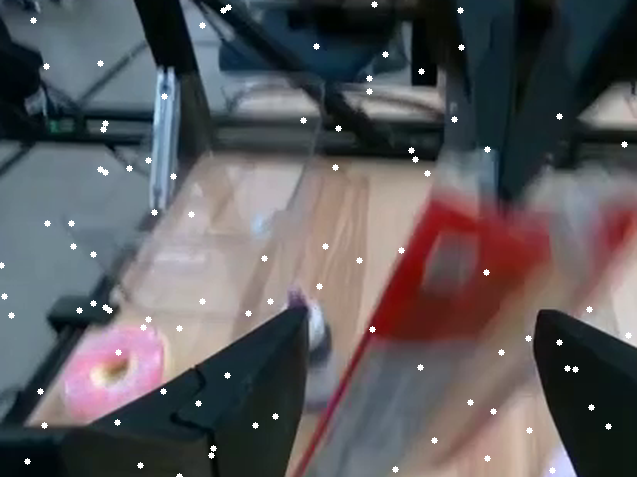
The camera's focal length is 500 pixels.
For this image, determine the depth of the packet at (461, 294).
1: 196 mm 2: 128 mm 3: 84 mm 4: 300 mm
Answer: 2
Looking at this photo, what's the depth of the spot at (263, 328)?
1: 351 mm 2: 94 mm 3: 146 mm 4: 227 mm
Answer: 2
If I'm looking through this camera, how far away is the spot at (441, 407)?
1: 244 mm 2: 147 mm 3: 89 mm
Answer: 2
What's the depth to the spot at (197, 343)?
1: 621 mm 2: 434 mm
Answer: 2
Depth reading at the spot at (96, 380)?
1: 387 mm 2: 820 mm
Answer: 1
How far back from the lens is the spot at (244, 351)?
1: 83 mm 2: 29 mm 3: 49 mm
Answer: 1
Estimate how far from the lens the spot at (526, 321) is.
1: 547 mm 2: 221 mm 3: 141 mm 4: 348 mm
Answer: 3
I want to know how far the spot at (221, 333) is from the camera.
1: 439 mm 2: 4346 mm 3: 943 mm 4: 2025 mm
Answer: 1
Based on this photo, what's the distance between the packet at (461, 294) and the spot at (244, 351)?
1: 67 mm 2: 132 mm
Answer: 1
